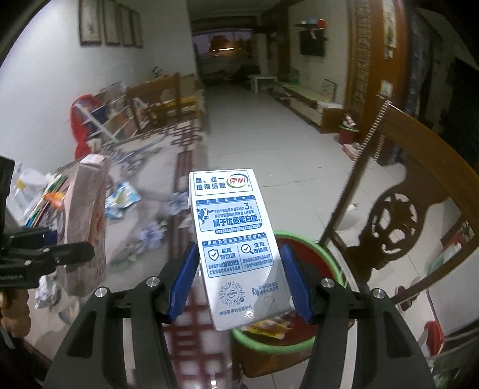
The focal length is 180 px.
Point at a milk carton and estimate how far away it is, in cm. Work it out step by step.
Location: (236, 239)
Edges: (199, 253), (275, 237)
Apparent size = sqrt((275 - 199)^2 + (253 - 237)^2) = 78 px
Actual size ≈ 5.0 cm
Distance = focal length * actual size / apparent size = 180 * 5.0 / 78 = 11.5 cm
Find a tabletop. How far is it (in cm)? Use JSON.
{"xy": [144, 239], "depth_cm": 30.5}
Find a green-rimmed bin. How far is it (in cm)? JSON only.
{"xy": [317, 248], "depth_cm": 35.4}
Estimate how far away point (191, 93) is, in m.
2.719
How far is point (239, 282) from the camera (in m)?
0.100
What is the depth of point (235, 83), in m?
4.630
